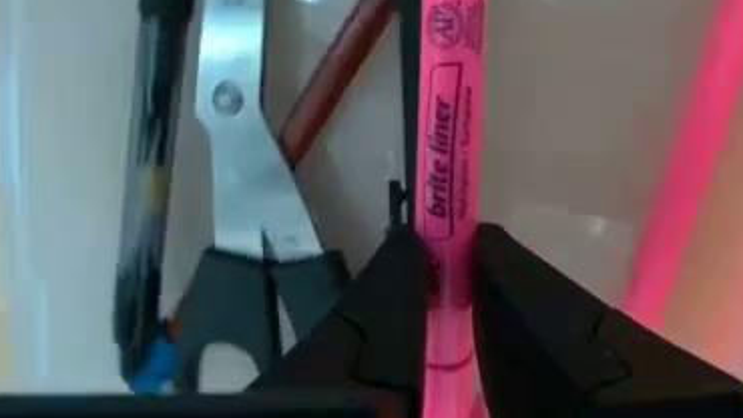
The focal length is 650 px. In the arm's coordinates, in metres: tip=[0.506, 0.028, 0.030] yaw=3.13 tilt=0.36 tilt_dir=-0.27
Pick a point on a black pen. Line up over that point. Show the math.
Black pen: pixel (159, 9)
Where the gripper would land: (475, 196)
Gap right in the picture ~ -0.060 m
Gap up in the picture ~ 0.037 m
Picture right, in the arm's axes = (cos(yaw), sin(yaw)) = (cos(3.13), sin(3.13)) = (-1.000, 0.012)
Picture up, in the arm's axes = (-sin(yaw), cos(yaw)) = (-0.012, -1.000)
Move = gap right * picture right + gap up * picture up = -0.060 * (-1.000, 0.012) + 0.037 * (-0.012, -1.000) = (0.060, -0.038) m
Target = tip + move = (0.506, 0.028) + (0.060, -0.038) = (0.566, -0.010) m
Length of the move = sqrt(0.060**2 + (-0.038)**2) = 0.071 m
Lined up to begin with (within 0.02 m)? 0.071 >= 0.02, so no
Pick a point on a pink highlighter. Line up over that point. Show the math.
Pink highlighter: pixel (450, 107)
Where the gripper would land: (475, 196)
Gap right in the picture ~ 0.004 m
Gap up in the picture ~ 0.026 m
Picture right, in the arm's axes = (cos(yaw), sin(yaw)) = (cos(3.13), sin(3.13)) = (-1.000, 0.012)
Picture up, in the arm's axes = (-sin(yaw), cos(yaw)) = (-0.012, -1.000)
Move = gap right * picture right + gap up * picture up = 0.004 * (-1.000, 0.012) + 0.026 * (-0.012, -1.000) = (-0.004, -0.026) m
Target = tip + move = (0.506, 0.028) + (-0.004, -0.026) = (0.502, 0.002) m
Length of the move = sqrt((-0.004)**2 + (-0.026)**2) = 0.026 m
Lined up to begin with (within 0.02 m)? 0.026 >= 0.02, so no
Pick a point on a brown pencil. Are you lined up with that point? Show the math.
Brown pencil: pixel (346, 67)
Where the gripper would land: (475, 196)
Gap right in the picture ~ -0.023 m
Gap up in the picture ~ 0.027 m
Picture right, in the arm's axes = (cos(yaw), sin(yaw)) = (cos(3.13), sin(3.13)) = (-1.000, 0.012)
Picture up, in the arm's axes = (-sin(yaw), cos(yaw)) = (-0.012, -1.000)
Move = gap right * picture right + gap up * picture up = -0.023 * (-1.000, 0.012) + 0.027 * (-0.012, -1.000) = (0.023, -0.027) m
Target = tip + move = (0.506, 0.028) + (0.023, -0.027) = (0.529, 0.001) m
Length of the move = sqrt(0.023**2 + (-0.027)**2) = 0.035 m
Lined up (within 0.02 m)? 0.035 >= 0.02, so no
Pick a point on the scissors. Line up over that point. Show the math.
Scissors: pixel (235, 107)
Where the gripper would land: (475, 196)
Gap right in the picture ~ -0.046 m
Gap up in the picture ~ 0.018 m
Picture right, in the arm's axes = (cos(yaw), sin(yaw)) = (cos(3.13), sin(3.13)) = (-1.000, 0.012)
Picture up, in the arm's axes = (-sin(yaw), cos(yaw)) = (-0.012, -1.000)
Move = gap right * picture right + gap up * picture up = -0.046 * (-1.000, 0.012) + 0.018 * (-0.012, -1.000) = (0.046, -0.019) m
Target = tip + move = (0.506, 0.028) + (0.046, -0.019) = (0.552, 0.009) m
Length of the move = sqrt(0.046**2 + (-0.019)**2) = 0.050 m
Lined up to begin with (within 0.02 m)? 0.050 >= 0.02, so no
